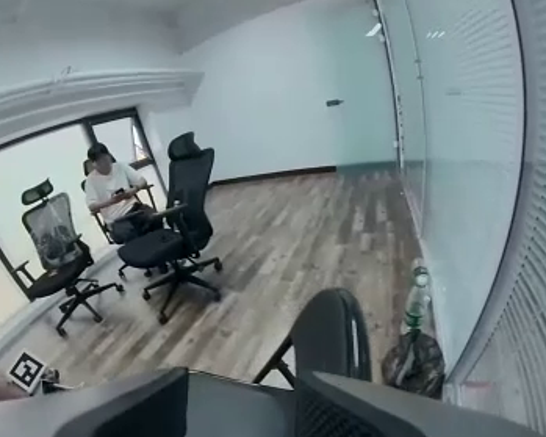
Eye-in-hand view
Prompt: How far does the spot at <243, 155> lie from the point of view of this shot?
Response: 4.17 m, roughly.

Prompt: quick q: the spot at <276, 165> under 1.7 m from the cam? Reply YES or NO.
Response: NO

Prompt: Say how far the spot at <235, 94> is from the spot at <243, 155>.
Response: Estimated: 1.03 m.

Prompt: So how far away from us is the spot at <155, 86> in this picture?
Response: Maybe 3.43 m.

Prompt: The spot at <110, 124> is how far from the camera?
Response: It's about 3.12 m away.

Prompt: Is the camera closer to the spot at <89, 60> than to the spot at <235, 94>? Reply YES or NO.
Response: YES

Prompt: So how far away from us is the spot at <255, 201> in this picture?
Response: It's about 3.25 m away.

